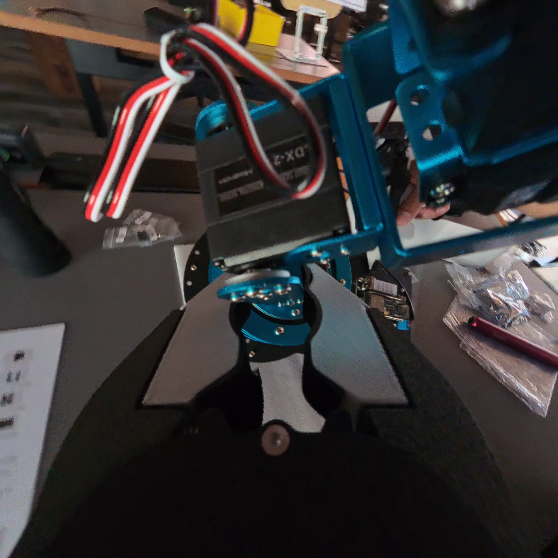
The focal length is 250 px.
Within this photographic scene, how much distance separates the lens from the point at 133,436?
5.6 cm

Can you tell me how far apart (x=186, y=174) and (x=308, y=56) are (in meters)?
1.156

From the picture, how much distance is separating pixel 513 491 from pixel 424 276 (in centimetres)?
30.9

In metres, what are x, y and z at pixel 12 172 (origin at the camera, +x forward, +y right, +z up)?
(0.396, -0.428, 0.172)

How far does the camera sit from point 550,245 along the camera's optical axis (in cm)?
219.9

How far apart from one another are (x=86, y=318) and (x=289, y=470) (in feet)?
1.079

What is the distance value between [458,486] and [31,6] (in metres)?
1.414

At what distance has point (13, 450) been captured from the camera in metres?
0.209

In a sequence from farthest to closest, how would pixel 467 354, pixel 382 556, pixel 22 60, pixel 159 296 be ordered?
pixel 22 60
pixel 467 354
pixel 159 296
pixel 382 556

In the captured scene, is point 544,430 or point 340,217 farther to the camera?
point 544,430

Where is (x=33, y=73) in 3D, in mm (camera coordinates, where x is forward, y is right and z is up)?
(2006, -1987, 1670)

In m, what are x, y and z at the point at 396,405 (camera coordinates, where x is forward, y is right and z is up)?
(0.062, 0.029, -0.032)

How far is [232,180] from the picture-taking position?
3.09 inches

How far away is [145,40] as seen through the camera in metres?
0.835

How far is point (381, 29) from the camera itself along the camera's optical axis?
7.3 centimetres

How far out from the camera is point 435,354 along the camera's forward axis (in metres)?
0.366

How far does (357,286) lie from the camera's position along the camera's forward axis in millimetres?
290

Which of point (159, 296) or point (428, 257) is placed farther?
point (159, 296)

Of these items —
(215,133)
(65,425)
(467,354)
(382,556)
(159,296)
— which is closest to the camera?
(382,556)

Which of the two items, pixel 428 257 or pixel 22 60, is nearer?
pixel 428 257

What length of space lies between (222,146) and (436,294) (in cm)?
47.9

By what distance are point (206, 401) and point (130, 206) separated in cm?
44.2

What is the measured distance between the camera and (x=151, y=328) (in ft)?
0.972
